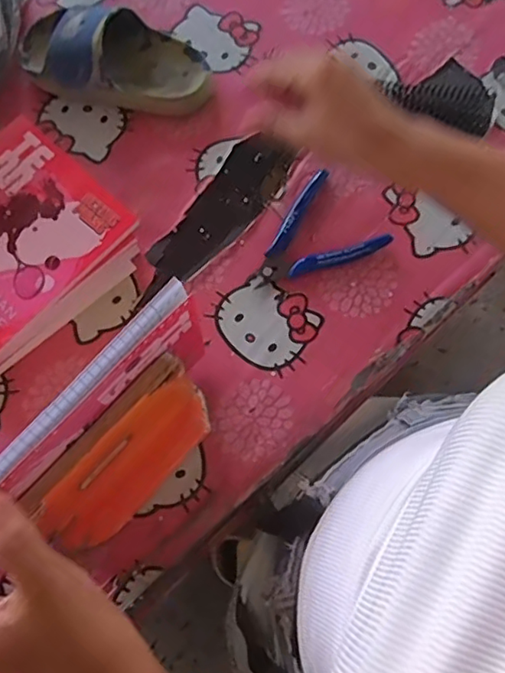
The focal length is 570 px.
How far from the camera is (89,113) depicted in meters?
0.531

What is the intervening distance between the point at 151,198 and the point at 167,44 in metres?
0.151

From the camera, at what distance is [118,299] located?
48.2 centimetres

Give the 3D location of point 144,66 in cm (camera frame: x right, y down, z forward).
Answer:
(-10.1, -25.1, 52.8)

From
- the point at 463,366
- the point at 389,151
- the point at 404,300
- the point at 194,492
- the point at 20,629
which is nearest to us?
the point at 20,629

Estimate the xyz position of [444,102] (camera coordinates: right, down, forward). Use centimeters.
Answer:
(17.0, -20.9, 52.0)

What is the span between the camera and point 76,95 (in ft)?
1.738

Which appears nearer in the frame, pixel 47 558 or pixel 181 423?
pixel 47 558

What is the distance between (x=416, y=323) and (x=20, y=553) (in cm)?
35.3

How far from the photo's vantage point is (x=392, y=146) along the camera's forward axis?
1.273 ft

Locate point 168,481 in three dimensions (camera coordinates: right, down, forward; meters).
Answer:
(-0.066, 0.115, 0.442)

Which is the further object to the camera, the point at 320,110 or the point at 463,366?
the point at 463,366

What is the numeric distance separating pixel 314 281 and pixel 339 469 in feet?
0.535

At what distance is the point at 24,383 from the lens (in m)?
0.459

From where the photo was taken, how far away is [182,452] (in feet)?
1.466

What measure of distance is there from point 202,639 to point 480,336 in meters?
0.925

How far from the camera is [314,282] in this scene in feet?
1.602

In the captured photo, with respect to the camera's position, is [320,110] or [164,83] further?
[164,83]

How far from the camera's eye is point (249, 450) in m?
0.449

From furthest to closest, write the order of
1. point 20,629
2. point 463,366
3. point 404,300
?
point 463,366, point 404,300, point 20,629

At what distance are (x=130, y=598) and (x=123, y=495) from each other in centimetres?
7.5

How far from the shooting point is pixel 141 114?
531 millimetres

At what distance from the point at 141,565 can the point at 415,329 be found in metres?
0.290
